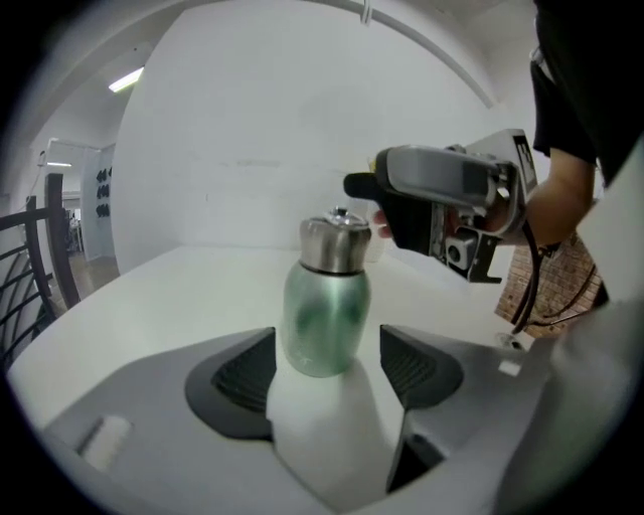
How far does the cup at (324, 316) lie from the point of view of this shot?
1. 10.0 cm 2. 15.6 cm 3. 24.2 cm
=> 1
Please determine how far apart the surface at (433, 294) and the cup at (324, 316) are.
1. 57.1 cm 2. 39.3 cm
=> 2
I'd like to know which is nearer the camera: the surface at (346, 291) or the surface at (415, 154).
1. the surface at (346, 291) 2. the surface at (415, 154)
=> 2
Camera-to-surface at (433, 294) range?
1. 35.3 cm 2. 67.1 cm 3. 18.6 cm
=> 1
